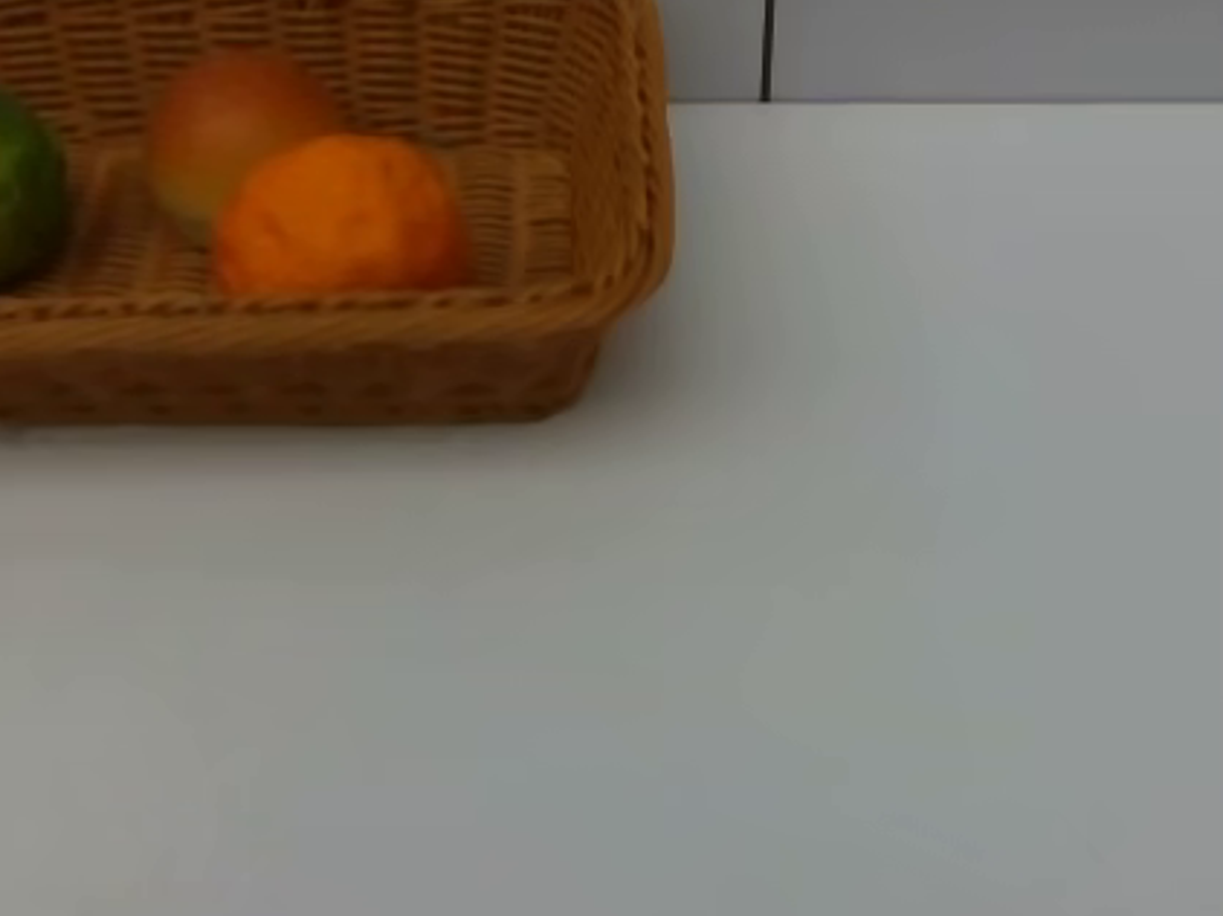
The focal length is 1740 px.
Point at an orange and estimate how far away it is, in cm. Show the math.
Position in the image: (346, 213)
Opposite edges: (222, 216), (460, 209)
Apparent span = sqrt((460 - 222)^2 + (216 - 209)^2) = 238 px
Physical span: about 6.9 cm
Depth = focal length * physical span / apparent span = 1740 * 6.9 / 238 = 50.4 cm
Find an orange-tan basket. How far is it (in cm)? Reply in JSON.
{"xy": [520, 62], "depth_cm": 61.0}
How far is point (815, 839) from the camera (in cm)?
44.2
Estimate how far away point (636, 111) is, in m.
0.537
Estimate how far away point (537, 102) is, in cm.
62.0
